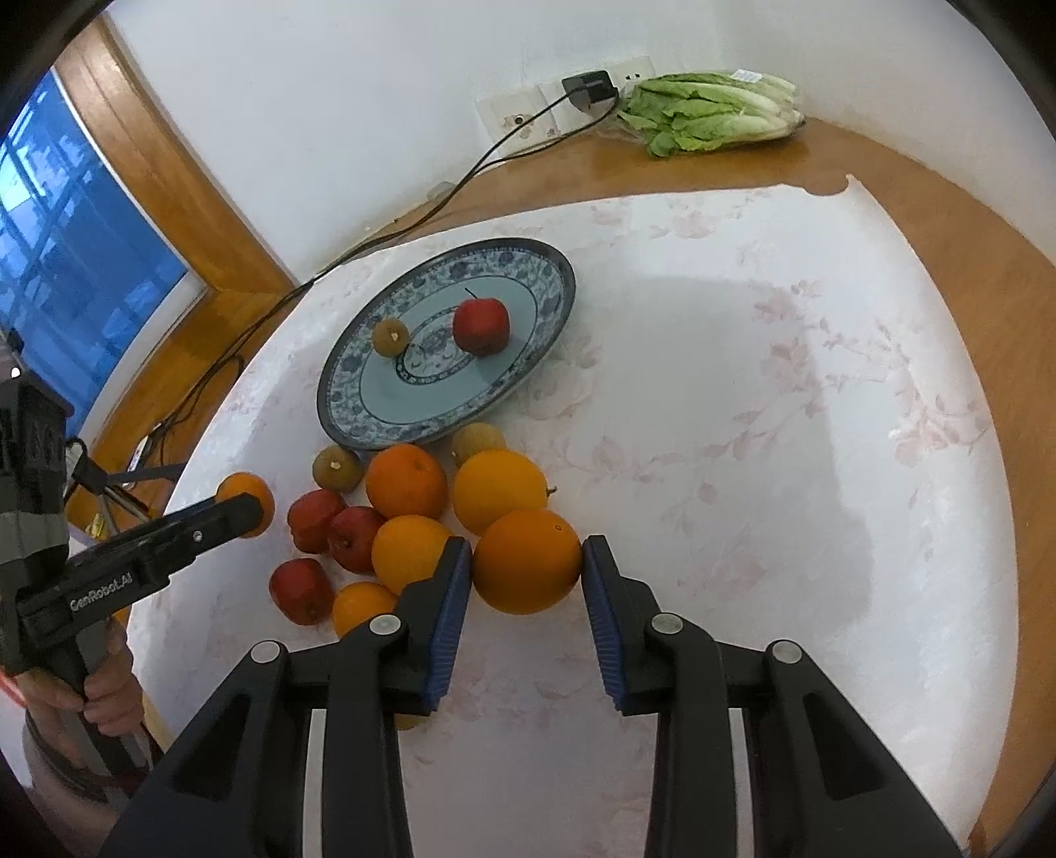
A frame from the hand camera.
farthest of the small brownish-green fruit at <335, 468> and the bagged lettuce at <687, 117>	bagged lettuce
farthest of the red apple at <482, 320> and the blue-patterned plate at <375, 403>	blue-patterned plate
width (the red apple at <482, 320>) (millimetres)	29
